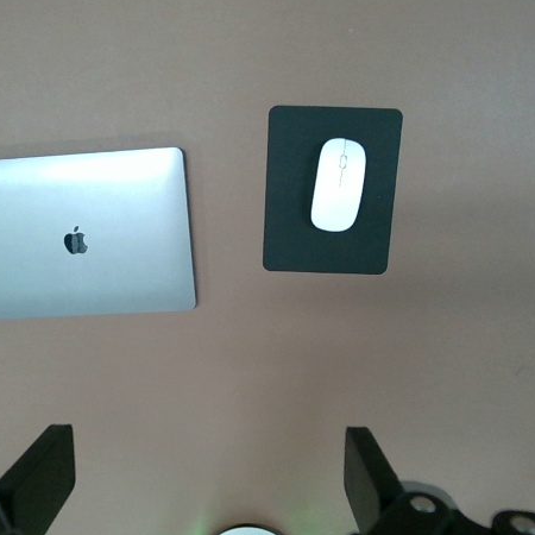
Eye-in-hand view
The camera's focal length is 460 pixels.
Estimate the white mouse located at (337, 186)'s real width, not how big it looks in the image. (Unit: centimeters)

About 5.7 centimeters

Guess the length of the white mouse located at (337, 186). (Unit: centimeters)

About 11.2 centimeters

what depth is the closed silver laptop located at (74, 235) at
(Unit: centimeters)

About 60.3 centimeters

